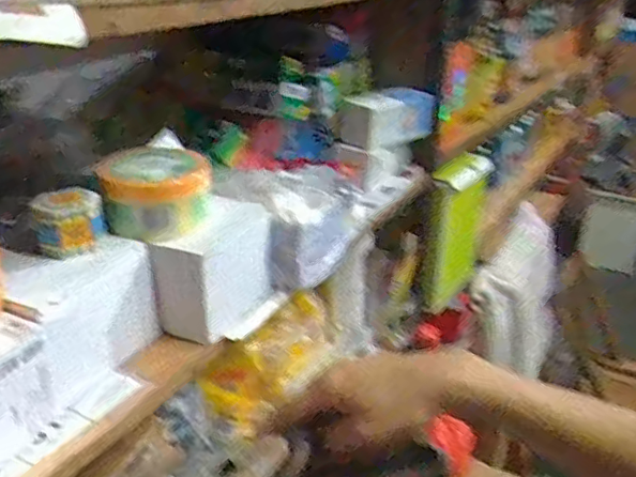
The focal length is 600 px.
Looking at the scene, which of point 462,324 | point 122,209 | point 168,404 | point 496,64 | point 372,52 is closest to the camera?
point 122,209

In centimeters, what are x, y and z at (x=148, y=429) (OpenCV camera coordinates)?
(-14.5, 16.3, 51.5)

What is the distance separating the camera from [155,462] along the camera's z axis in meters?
0.508

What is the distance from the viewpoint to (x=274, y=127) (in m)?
0.829

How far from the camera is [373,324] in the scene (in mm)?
1036

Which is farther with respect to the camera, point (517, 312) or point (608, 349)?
point (608, 349)

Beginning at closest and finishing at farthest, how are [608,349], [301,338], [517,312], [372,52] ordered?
[301,338]
[372,52]
[517,312]
[608,349]

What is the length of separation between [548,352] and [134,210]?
1946mm

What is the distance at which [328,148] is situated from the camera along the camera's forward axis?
0.881 meters

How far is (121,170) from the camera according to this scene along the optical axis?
53.5 centimetres

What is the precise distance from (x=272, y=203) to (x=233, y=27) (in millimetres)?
364

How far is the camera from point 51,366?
0.425 m

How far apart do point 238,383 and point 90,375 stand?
347 millimetres

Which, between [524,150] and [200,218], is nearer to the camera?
[200,218]

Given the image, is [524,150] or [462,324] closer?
[462,324]

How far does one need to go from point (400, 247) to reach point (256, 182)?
1.632 ft

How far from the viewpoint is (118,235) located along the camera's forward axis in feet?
1.701

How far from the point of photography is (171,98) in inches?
35.11

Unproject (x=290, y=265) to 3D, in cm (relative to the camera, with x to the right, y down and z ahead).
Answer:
(-2.8, 2.8, 61.3)

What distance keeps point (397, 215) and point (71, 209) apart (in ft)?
2.294

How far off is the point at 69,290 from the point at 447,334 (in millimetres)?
978

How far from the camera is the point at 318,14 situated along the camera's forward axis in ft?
2.847

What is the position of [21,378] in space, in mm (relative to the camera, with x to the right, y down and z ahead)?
(-197, 93, 402)
